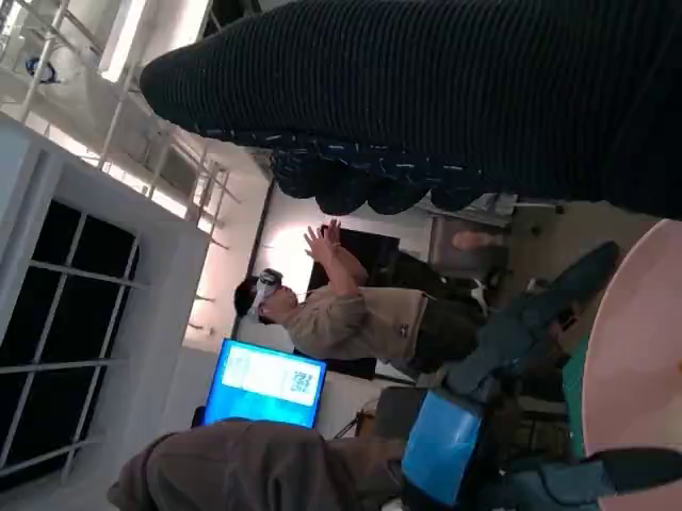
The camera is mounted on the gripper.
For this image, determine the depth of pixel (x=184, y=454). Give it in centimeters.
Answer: Around 68.2 centimeters.
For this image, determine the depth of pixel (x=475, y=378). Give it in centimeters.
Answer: Around 21.3 centimeters.
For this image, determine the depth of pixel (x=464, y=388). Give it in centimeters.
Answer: Around 21.5 centimeters.
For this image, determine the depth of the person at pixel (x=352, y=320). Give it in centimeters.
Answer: Around 126.0 centimeters.
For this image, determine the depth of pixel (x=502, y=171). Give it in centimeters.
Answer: Around 8.4 centimeters.
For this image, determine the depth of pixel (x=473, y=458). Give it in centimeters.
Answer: Around 20.8 centimeters.
